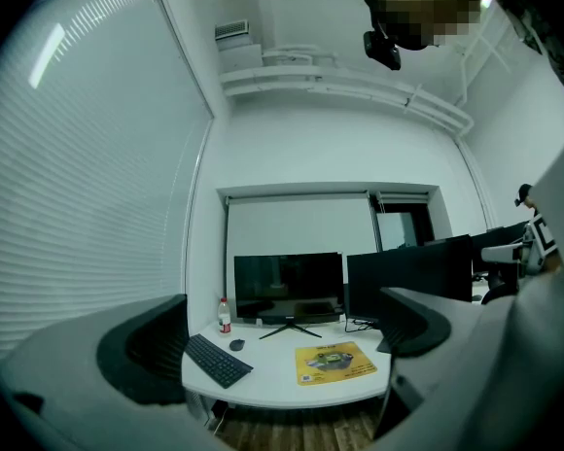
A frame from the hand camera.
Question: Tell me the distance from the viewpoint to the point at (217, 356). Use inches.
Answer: It's roughly 18.0 inches from the lens.

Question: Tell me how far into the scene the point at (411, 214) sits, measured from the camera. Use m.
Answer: Its depth is about 1.345 metres.

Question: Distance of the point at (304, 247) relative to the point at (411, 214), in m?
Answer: My estimate is 1.345 metres.

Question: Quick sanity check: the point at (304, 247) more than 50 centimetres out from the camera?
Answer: Yes

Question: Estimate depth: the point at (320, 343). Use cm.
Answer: It's roughly 59.3 centimetres from the lens.

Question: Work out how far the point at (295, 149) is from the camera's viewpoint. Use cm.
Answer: The depth is 117.0 centimetres.

